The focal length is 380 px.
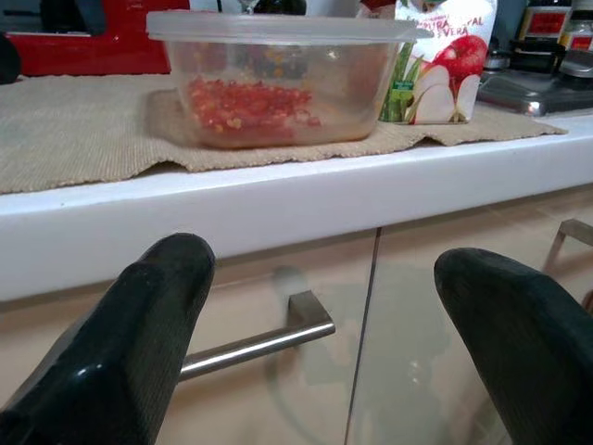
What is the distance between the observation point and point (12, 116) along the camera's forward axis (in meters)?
0.24

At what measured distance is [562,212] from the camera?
0.30 metres

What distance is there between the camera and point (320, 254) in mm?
213

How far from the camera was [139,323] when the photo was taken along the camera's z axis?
0.06 m

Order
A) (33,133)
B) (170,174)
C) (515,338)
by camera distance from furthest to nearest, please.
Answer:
1. (33,133)
2. (170,174)
3. (515,338)

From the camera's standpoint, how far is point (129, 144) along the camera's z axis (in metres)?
0.20

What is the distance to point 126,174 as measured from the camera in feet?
0.54

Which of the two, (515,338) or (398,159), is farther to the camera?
(398,159)

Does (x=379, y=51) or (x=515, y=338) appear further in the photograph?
(x=379, y=51)

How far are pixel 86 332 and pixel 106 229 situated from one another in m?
0.10

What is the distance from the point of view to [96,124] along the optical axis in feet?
0.76

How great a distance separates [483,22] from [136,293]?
0.25m

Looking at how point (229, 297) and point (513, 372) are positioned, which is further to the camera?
point (229, 297)

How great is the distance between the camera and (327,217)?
187 mm

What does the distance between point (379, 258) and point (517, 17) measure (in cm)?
65.0

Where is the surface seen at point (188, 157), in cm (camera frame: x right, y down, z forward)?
(-5.3, -3.2, 18.1)

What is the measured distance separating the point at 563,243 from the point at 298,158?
0.28 meters

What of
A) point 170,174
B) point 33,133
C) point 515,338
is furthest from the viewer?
point 33,133

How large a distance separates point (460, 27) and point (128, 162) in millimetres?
204

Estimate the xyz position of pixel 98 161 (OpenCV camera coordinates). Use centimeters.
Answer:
(-9.5, -3.0, 17.8)

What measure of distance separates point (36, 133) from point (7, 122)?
1.36 inches

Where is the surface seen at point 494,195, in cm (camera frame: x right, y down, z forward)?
(12.0, -1.8, 23.1)

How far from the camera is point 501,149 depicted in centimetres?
22.0
